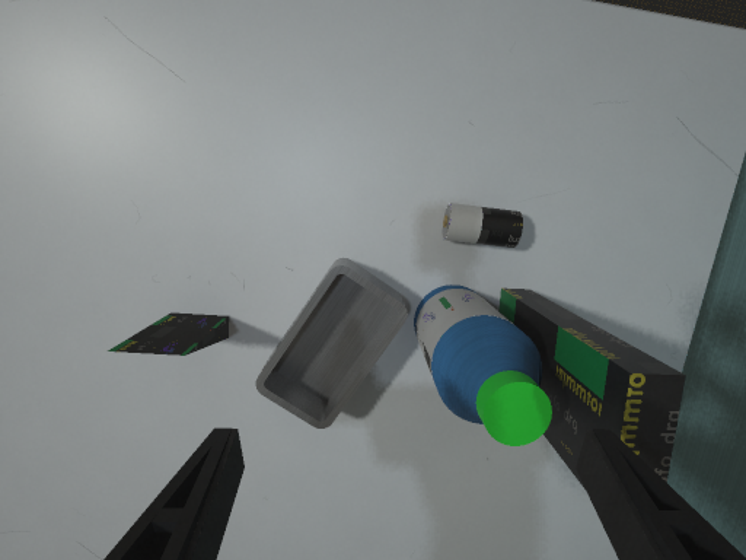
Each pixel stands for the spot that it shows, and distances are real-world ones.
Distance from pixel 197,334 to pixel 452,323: 16.2 cm
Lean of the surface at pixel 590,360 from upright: 0°
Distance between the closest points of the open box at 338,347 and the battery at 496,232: 5.0 cm
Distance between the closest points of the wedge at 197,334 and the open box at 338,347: 3.3 cm
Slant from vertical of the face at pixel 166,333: 0°
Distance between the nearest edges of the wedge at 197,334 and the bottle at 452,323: 13.8 cm
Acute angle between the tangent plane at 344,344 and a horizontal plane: 0°
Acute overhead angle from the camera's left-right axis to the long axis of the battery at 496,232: 7°
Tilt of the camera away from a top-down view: 10°
